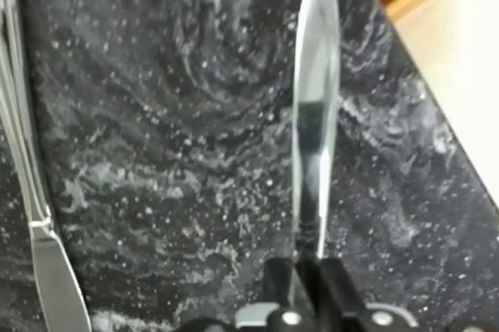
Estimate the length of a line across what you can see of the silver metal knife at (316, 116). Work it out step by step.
Actual span ≈ 1.3 cm
Edges: (292, 115), (337, 117)
Span in pixels = √((337 - 292)² + (117 - 115)²) = 45 px
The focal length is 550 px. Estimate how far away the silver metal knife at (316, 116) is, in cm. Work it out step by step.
Distance = focal length · actual span / span in pixels = 550 · 1.3 / 45 = 15.9 cm
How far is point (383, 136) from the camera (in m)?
0.222
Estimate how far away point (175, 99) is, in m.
0.222
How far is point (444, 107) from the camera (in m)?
0.361
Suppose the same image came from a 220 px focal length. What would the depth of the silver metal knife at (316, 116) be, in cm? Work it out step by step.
Distance = focal length · actual span / span in pixels = 220 · 1.3 / 45 = 6.4 cm
